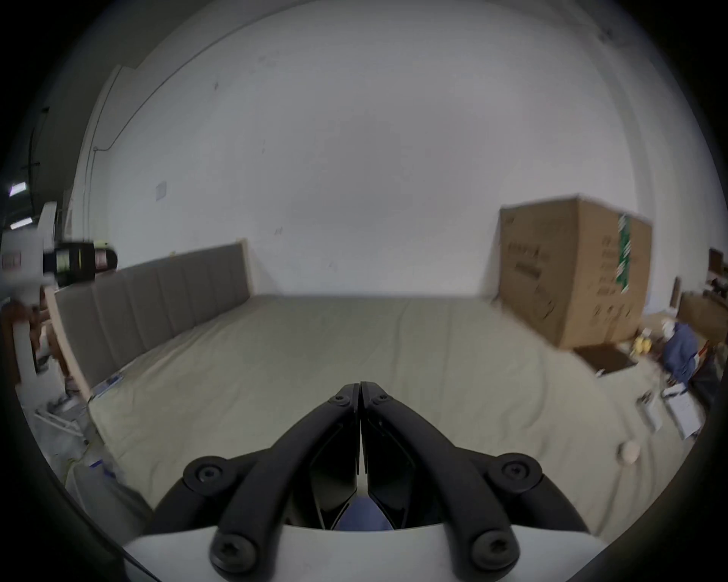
### quick q: the point at column 310, row 130 farther from cam than the point at column 298, row 364? Write 1 for yes and 0 for no.
1

### Depth reading at the point at column 377, row 146 (millimeters)? Number only.
972

### What's the depth to the point at column 323, row 301 (millimeters)? Number only.
1122

### how far away is the point at column 520, row 154 from the camera in this shot
(Unit: millimeters) Number only.
802

